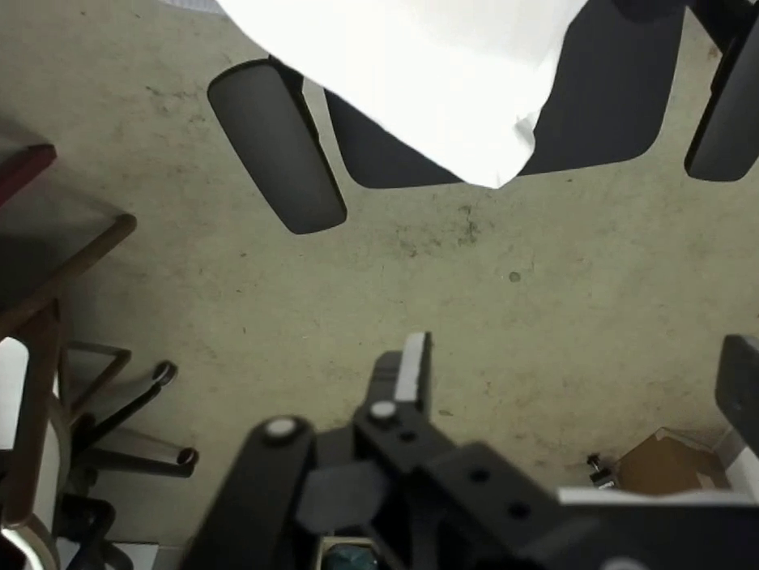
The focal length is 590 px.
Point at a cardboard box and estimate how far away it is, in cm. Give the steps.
Position in the image: (669, 465)
Opposite edges: (616, 466), (717, 456)
Apparent size = √((717 - 616)² + (466 - 456)²) = 101 px
True size ≈ 40.7 cm
Distance = focal length × true size / apparent size = 590 × 40.7 / 101 = 237.8 cm
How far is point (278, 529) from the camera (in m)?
0.086
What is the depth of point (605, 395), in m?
2.207
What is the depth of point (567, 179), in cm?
155.6
